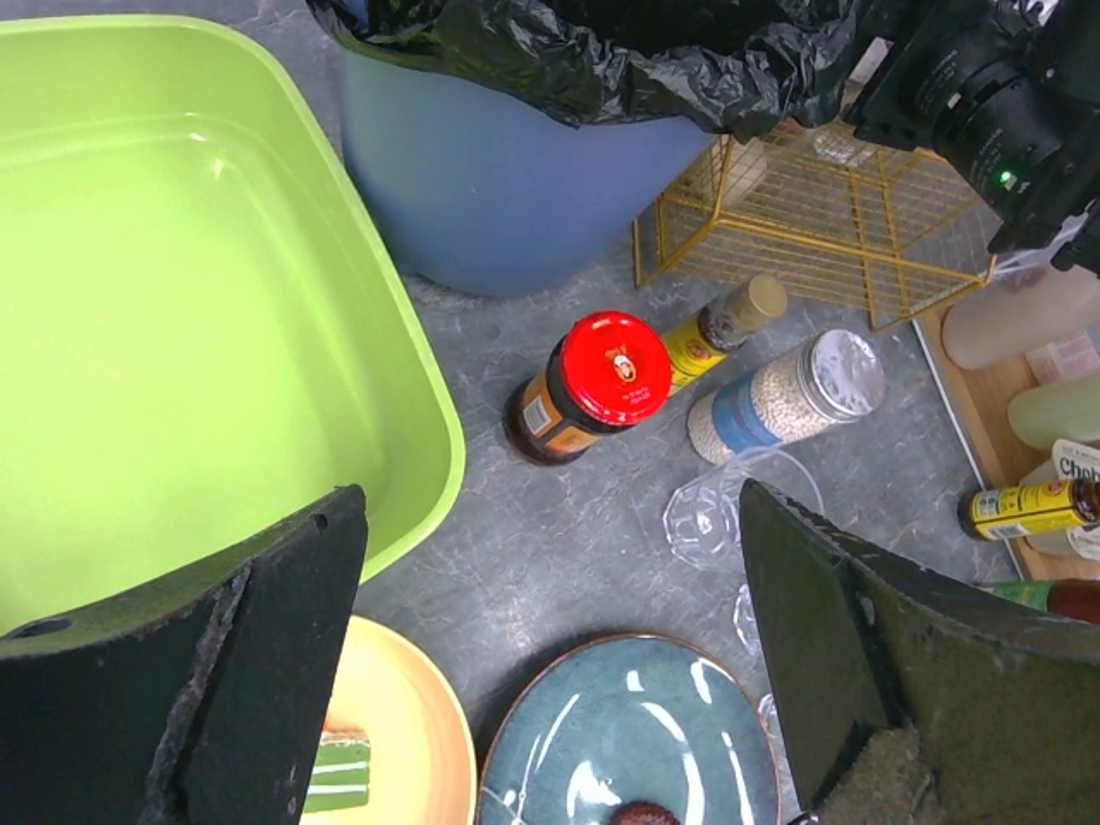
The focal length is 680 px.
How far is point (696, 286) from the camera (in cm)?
58.2
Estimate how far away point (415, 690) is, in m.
0.402
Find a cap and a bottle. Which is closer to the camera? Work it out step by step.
Cap: pixel (616, 368), depth ~ 37.3 cm
Bottle: pixel (1056, 506), depth ~ 54.0 cm
Comparison: 37.3 < 54.0
Answer: cap
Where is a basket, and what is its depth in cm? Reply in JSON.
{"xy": [872, 227], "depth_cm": 67.9}
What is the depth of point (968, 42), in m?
0.336
